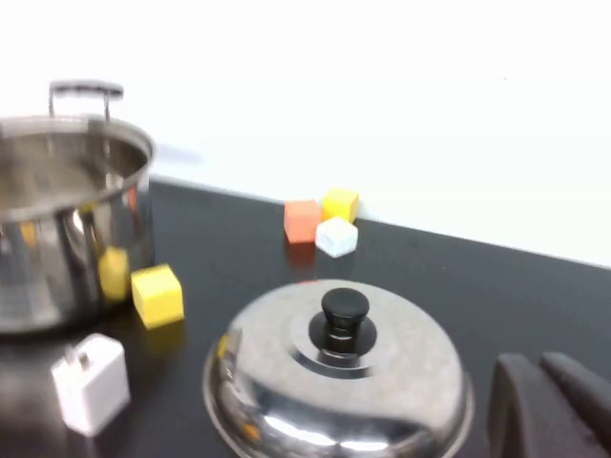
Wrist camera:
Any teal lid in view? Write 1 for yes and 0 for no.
0
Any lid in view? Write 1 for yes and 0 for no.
1
